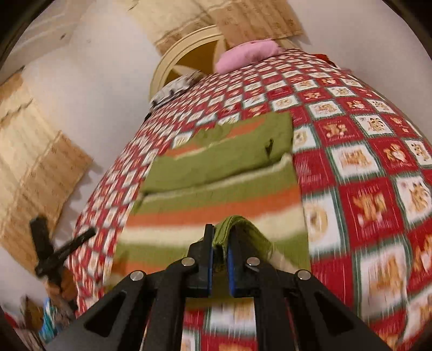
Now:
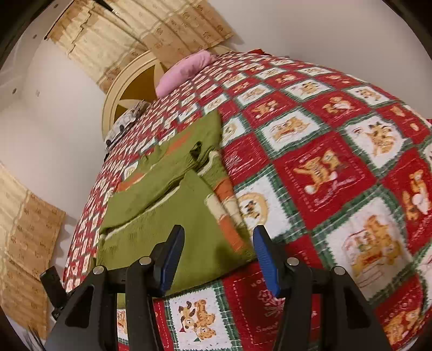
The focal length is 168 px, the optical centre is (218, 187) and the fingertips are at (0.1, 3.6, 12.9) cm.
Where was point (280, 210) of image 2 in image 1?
[336, 230]
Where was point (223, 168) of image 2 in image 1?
[293, 174]
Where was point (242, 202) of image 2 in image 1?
[307, 211]
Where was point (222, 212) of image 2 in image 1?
[288, 215]
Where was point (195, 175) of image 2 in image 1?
[264, 171]
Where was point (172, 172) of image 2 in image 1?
[239, 159]
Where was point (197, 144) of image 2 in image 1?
[270, 141]
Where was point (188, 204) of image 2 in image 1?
[255, 197]
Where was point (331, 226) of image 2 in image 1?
[367, 254]
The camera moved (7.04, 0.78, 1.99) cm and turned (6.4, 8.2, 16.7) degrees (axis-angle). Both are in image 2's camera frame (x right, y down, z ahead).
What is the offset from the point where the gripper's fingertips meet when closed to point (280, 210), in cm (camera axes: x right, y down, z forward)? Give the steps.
Match in image 1: (336, 230)
Lens distortion: too large to triangulate
Depth by eye ≈ 16.1 cm
Right of the camera ≈ 6.3 cm
Down from the camera ≈ 2.4 cm
From the fingertips = (right, down, depth) - fingertips = (6.3, 2.4, 16.1) - (0.1, 3.6, 12.9) = (6.2, -1.2, 3.2) cm
If I closed now, would that point be between the fingertips? no
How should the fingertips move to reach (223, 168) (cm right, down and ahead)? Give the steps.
Match in image 1: (293, 174)
Lens distortion: too large to triangulate
Depth by eye ≈ 23.4 cm
Right of the camera = (x - centre x) × depth / focal length = (223 - 218) × 23.4 / 168 = 0.7 cm
Down from the camera = (y - centre y) × depth / focal length = (168 - 187) × 23.4 / 168 = -2.6 cm
From the fingertips = (right, down, depth) - fingertips = (0.7, -2.6, 23.4) - (0.1, 3.6, 12.9) = (0.6, -6.2, 10.5) cm
If I closed now, would that point be between the fingertips? no
